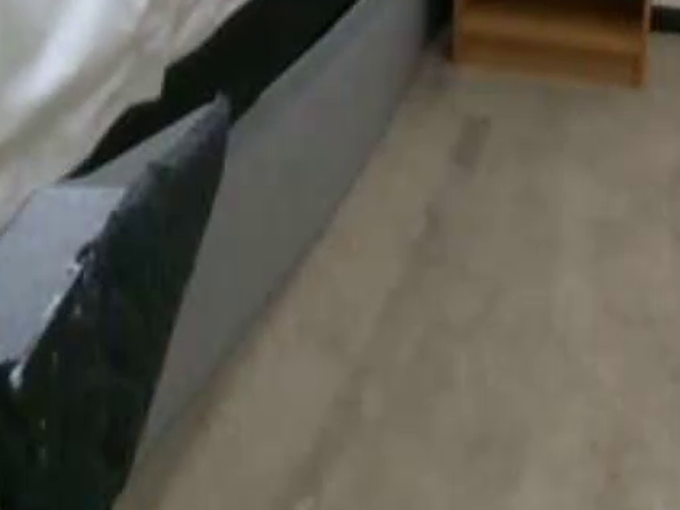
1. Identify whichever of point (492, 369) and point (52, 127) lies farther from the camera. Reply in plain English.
Point (492, 369) is the more distant one.
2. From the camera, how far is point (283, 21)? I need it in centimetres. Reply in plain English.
Close to 102.4 centimetres.
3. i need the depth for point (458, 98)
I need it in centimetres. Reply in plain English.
It's 147.8 centimetres away.
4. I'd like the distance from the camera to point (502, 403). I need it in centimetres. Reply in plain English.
86.8 centimetres or so.
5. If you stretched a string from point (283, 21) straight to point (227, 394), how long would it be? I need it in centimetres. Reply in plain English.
Best guess: 36.4 centimetres.
